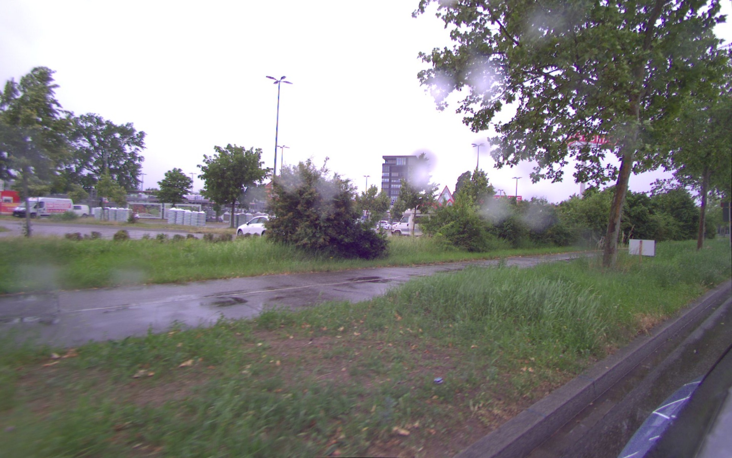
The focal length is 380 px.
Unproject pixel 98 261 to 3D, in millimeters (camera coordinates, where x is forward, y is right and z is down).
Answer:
(9290, -6448, 860)

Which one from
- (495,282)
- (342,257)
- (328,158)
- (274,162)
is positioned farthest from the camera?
(274,162)

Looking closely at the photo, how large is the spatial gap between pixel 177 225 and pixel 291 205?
24737mm

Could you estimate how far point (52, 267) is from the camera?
27.4 ft

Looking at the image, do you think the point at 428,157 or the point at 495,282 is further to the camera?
the point at 428,157

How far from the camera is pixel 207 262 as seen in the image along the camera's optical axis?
33.9 ft

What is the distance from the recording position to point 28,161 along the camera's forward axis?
1296cm

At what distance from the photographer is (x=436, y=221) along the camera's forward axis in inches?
776

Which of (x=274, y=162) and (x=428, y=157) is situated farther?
(x=274, y=162)

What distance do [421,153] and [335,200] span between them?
629 inches

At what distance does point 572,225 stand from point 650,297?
20418mm

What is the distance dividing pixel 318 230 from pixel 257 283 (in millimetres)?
4333

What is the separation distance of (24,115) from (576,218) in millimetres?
29033

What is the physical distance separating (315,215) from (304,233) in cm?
72

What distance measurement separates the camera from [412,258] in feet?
45.9

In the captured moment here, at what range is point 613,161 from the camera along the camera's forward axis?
1228 centimetres

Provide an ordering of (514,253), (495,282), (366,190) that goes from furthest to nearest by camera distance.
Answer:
(366,190), (514,253), (495,282)

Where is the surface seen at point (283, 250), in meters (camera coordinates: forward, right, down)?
(12.22, -2.49, 0.81)

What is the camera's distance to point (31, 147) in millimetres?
13563

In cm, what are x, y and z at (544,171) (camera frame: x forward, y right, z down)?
(1355, 655, -181)

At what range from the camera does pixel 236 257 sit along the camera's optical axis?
11.2 metres

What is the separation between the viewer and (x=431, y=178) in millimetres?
27675

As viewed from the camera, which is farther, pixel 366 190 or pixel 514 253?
pixel 366 190
